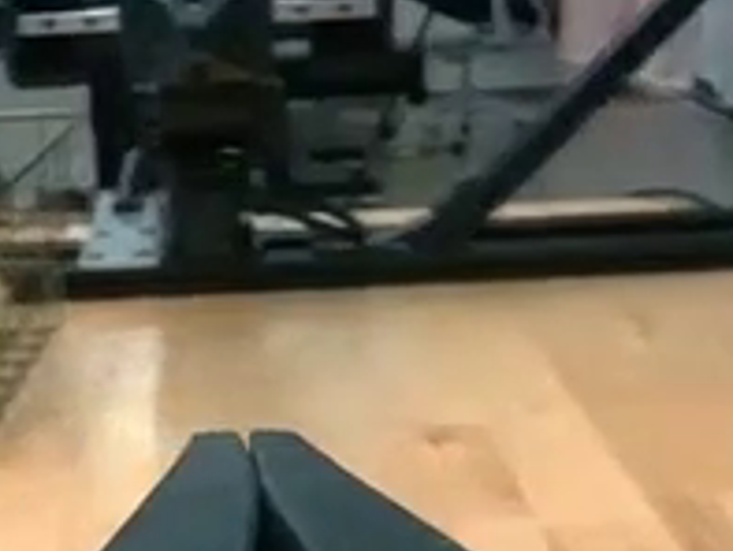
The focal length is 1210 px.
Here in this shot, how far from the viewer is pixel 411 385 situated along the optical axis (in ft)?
2.059

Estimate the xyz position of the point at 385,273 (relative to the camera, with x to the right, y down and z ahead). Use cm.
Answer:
(0.8, -0.1, 78.2)

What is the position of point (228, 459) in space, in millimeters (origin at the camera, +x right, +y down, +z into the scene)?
(-11, 15, 98)

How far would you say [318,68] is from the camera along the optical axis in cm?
60.4

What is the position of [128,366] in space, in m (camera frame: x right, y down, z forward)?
(-0.130, 0.050, 0.645)

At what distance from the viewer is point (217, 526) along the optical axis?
0.084 metres

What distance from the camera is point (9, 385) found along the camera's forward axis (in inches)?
24.38

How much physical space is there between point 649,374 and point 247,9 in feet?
0.897

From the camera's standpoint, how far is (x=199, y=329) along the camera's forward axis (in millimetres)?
703

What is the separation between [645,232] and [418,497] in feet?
1.237

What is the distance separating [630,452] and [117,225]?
419 mm

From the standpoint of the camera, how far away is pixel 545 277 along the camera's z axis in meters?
0.798

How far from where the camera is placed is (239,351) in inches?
26.20

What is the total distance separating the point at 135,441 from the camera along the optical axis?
1.834 feet

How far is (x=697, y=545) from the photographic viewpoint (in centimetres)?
47.9
